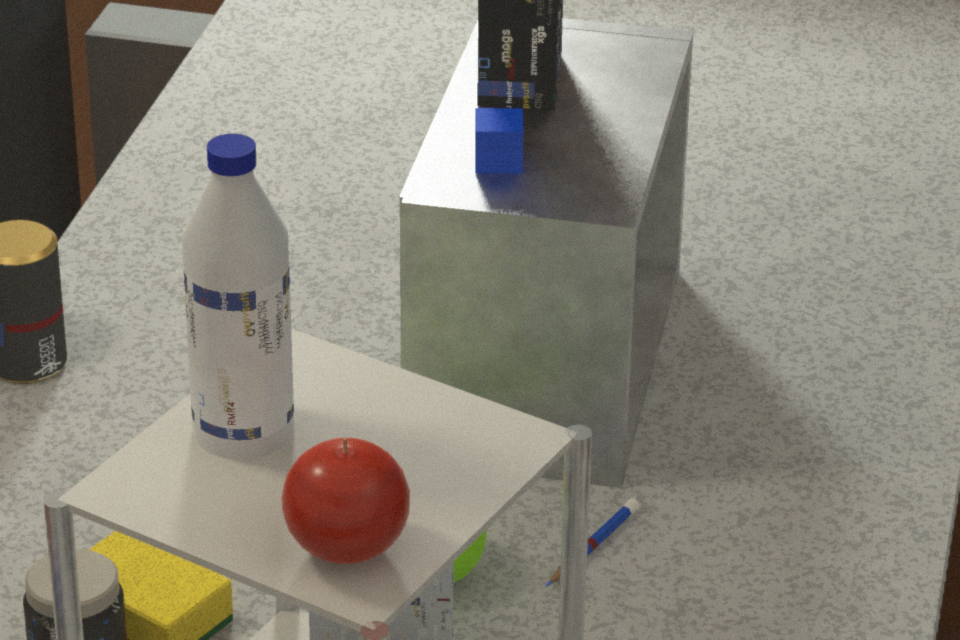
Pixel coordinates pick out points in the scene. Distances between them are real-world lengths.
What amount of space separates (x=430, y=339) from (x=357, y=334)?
0.228 meters

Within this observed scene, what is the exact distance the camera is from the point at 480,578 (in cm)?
210.8

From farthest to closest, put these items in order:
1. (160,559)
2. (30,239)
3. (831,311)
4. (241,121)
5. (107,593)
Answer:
(241,121) > (831,311) > (30,239) > (160,559) > (107,593)

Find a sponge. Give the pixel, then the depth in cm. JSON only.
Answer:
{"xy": [167, 592], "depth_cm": 203.0}

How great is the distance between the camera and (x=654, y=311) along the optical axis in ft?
7.833

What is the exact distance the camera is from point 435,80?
9.062 ft

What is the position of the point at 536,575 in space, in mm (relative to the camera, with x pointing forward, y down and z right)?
(2112, 191, 42)

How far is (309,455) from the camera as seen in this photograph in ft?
5.560

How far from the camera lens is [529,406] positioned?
7.153 ft

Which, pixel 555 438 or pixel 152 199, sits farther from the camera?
pixel 152 199

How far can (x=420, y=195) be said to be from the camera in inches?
83.12

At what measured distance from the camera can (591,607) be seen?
6.827 feet

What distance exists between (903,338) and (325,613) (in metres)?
0.854

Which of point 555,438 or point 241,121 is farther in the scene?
point 241,121

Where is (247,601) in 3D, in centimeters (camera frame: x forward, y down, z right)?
(208.3, 20.8, -17.2)

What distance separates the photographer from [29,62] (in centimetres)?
316.6

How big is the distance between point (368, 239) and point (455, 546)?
0.814 meters

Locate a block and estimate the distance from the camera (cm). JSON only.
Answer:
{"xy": [498, 140], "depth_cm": 212.6}

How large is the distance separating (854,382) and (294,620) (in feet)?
1.801
